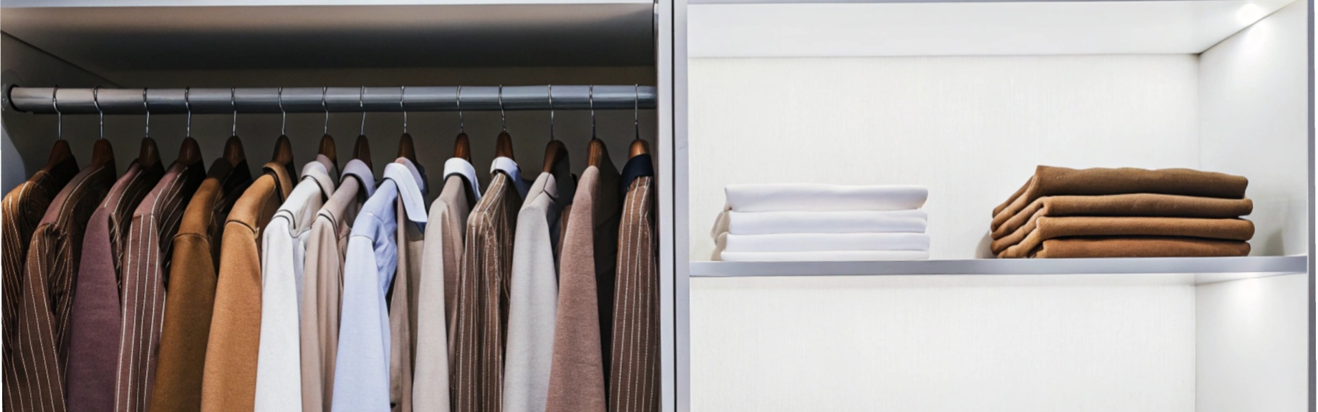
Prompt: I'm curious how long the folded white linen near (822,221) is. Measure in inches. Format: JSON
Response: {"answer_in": 11.9}

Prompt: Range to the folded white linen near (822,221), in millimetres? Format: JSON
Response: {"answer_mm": 2002}

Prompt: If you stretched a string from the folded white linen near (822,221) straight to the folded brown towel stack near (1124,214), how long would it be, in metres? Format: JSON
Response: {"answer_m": 0.441}

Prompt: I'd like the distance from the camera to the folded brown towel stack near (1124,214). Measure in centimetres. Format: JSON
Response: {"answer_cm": 201.9}

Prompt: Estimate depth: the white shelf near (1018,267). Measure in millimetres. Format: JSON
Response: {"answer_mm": 1935}

